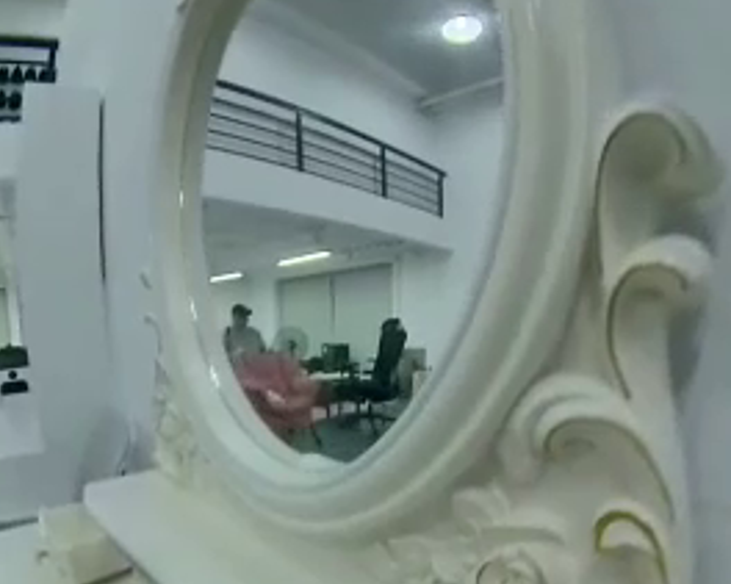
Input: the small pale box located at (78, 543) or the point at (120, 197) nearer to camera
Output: small pale box located at (78, 543)
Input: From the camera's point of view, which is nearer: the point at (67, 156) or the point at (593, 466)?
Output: point at (593, 466)
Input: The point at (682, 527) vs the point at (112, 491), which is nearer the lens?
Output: point at (682, 527)
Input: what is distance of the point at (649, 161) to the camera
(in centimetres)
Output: 17.4
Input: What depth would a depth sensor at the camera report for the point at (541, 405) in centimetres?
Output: 19.9
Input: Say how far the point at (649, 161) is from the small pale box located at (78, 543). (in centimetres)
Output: 62.1
